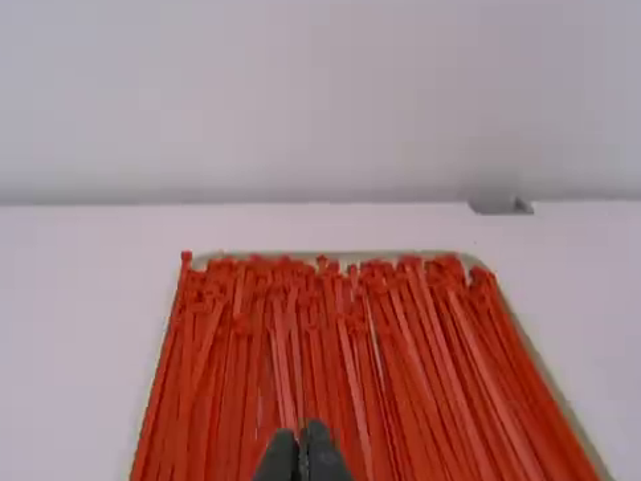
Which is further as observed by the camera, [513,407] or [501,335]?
[501,335]

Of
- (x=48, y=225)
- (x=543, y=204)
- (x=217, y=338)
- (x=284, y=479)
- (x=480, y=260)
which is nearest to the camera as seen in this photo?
(x=284, y=479)

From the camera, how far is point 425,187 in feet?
1.958

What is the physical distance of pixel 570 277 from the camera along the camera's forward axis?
46.2cm

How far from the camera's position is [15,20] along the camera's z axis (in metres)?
0.472

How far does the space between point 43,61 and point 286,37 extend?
23.6 centimetres

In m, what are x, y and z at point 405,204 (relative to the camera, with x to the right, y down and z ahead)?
(0.093, -0.039, 0.574)

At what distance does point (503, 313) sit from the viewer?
1.308ft

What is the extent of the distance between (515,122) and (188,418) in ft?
1.503

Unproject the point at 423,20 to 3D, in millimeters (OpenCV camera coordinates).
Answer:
(99, -212, 511)

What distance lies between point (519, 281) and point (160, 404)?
314mm

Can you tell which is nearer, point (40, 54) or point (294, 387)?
point (294, 387)

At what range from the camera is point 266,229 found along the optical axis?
1.684ft

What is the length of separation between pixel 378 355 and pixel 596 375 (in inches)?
5.97

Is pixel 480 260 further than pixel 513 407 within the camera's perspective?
Yes

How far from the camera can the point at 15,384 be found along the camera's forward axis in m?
0.324

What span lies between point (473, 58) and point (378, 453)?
0.407 meters

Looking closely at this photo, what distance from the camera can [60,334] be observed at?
368mm

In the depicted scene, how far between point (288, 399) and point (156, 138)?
33.8cm

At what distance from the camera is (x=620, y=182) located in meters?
0.618

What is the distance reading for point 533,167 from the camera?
598mm

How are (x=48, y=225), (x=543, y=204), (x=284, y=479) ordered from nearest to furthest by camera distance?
1. (x=284, y=479)
2. (x=48, y=225)
3. (x=543, y=204)

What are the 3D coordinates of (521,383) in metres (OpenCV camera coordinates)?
(0.132, 0.094, 0.340)
